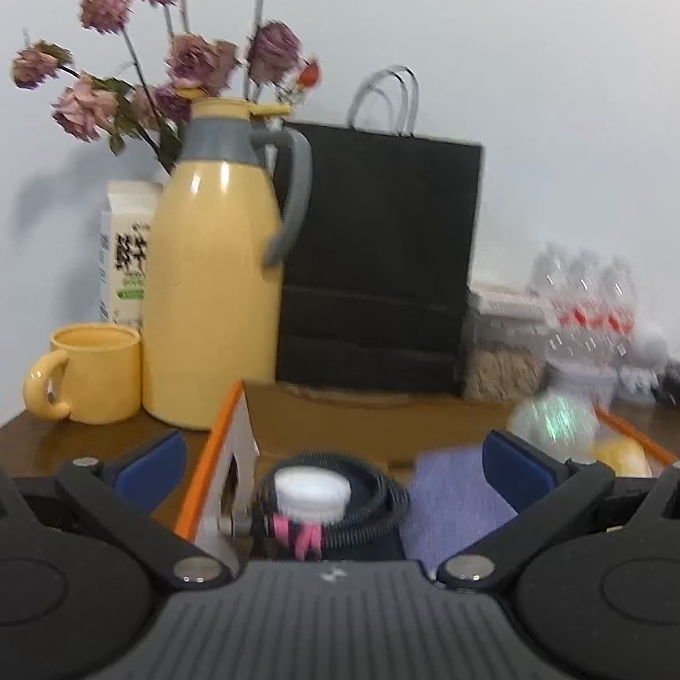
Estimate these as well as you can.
estimated width of the white round cap: 42 mm
farther from viewpoint the yellow thermos jug vs the lilac woven cloth: The yellow thermos jug
depth at the white round cap: 237 mm
